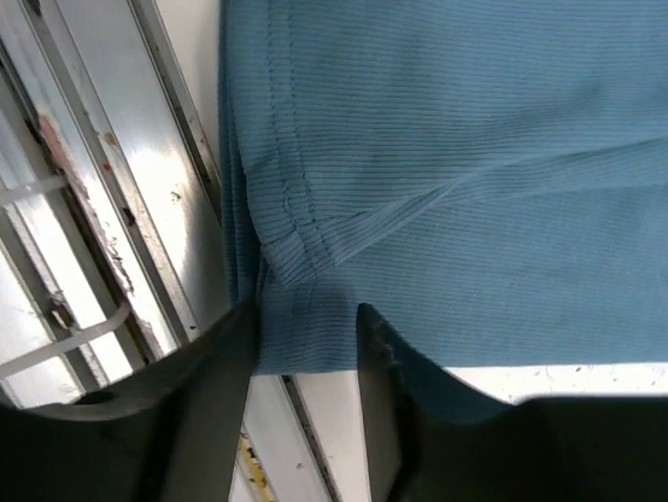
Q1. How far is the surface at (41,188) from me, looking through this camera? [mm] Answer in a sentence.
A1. It's 137 millimetres away.

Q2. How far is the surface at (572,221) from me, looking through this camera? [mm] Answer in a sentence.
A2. It's 166 millimetres away.

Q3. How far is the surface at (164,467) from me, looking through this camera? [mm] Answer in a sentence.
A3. It's 64 millimetres away.

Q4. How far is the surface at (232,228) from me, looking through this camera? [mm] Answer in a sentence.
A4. It's 145 millimetres away.

